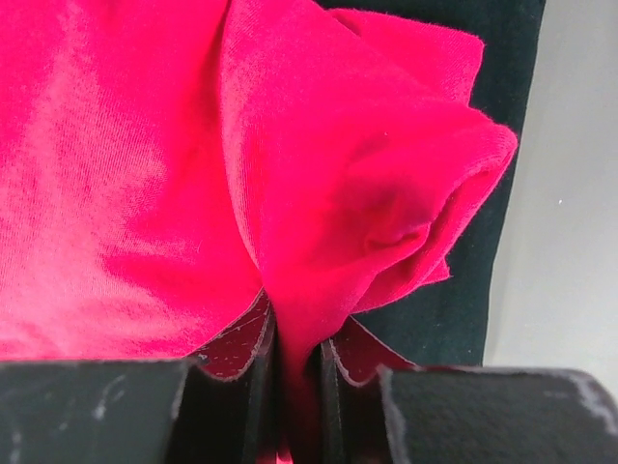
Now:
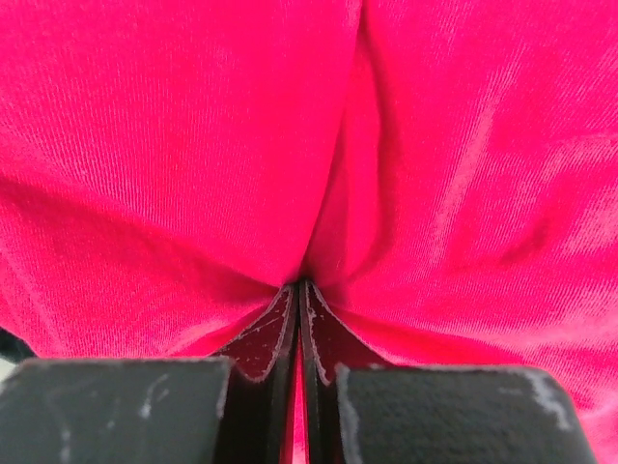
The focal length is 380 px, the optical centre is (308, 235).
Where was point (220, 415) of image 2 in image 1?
on the gripper
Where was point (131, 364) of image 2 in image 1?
on the gripper
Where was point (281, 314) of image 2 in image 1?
on the gripper
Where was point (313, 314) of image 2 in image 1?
on the gripper
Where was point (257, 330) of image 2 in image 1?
on the gripper
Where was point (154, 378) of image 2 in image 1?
on the gripper
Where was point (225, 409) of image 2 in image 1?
on the gripper
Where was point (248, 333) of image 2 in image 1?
on the gripper
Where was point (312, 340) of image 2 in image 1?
on the gripper
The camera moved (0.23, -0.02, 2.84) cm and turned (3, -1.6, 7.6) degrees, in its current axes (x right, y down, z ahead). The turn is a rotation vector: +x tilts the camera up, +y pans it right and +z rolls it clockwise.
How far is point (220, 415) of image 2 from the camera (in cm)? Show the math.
Match in image 1: it moves with the camera, so can't triangulate
Estimated depth ≈ 3.1 cm
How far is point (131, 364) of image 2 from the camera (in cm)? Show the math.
Match in image 1: it moves with the camera, so can't triangulate
Estimated depth ≈ 3.4 cm
